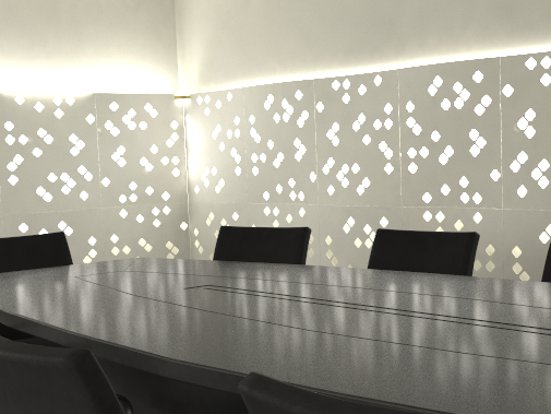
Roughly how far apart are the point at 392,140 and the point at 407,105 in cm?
18

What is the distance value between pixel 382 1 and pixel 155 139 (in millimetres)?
1760

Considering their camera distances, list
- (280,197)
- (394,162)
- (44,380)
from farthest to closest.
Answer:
(280,197) → (394,162) → (44,380)

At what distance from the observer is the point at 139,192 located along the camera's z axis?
579cm

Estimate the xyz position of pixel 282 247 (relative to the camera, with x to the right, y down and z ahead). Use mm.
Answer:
(25, 152, 3626)

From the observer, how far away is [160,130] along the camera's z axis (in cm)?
585

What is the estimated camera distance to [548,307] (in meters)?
2.18

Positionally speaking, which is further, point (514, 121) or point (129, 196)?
point (129, 196)

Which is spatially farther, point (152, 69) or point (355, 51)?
point (152, 69)

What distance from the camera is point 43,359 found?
1.43m

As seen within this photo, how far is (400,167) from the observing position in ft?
15.1

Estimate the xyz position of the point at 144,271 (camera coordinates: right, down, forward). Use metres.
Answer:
(-0.43, 0.21, 3.23)

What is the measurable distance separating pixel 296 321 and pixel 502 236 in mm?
2243

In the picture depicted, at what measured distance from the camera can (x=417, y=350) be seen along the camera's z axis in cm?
177

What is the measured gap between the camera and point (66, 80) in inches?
221

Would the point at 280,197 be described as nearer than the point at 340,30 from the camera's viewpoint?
No

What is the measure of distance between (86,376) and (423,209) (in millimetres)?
3282

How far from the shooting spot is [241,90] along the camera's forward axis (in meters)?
5.51

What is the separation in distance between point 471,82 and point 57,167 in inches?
94.8

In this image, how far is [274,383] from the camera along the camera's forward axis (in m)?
1.16

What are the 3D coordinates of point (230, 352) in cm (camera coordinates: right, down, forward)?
(-8, 28, 183)

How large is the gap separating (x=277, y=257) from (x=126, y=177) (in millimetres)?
2300

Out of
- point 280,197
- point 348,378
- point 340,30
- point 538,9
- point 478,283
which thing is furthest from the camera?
point 280,197
